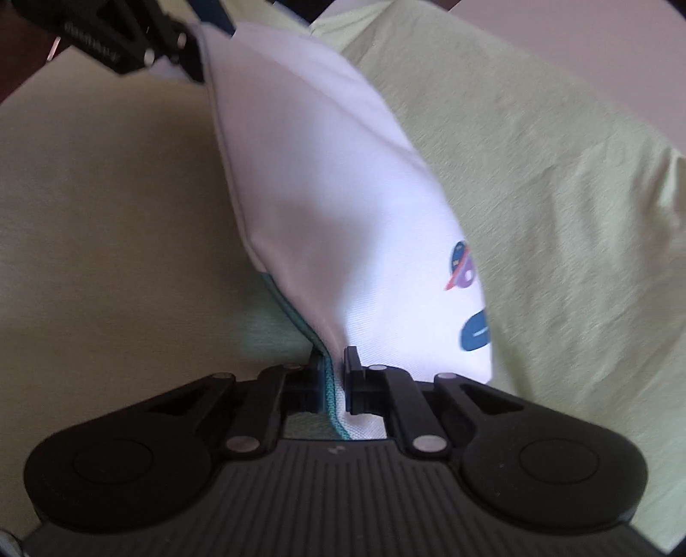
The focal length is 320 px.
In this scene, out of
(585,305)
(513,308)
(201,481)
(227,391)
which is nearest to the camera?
(201,481)

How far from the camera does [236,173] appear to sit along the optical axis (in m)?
0.125

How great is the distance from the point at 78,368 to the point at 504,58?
2.254 ft

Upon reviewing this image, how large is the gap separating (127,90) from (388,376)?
270 millimetres

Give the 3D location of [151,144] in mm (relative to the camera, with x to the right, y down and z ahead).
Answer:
(-118, -83, 172)

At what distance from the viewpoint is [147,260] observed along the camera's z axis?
13.0 cm

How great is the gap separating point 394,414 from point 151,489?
54mm

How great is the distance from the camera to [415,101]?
510 millimetres

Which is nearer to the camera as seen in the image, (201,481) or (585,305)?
(201,481)

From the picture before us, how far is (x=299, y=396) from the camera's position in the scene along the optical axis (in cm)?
9.2

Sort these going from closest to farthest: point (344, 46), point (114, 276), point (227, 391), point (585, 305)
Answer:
point (227, 391)
point (114, 276)
point (585, 305)
point (344, 46)

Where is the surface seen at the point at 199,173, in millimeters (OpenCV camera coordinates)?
(-87, -64, 188)

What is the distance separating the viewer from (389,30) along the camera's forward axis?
61.9 cm

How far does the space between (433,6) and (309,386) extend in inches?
37.37

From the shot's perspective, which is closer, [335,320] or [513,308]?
[335,320]

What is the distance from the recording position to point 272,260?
11.4cm

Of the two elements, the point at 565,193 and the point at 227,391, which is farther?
the point at 565,193

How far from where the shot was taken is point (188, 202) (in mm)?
169

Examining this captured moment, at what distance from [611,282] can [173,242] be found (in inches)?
17.70

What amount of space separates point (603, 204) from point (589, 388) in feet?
0.779

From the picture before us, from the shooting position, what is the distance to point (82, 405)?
74 mm

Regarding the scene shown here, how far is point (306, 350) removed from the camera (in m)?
0.167

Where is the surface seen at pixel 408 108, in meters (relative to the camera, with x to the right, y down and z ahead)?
(0.133, -0.296, 0.515)
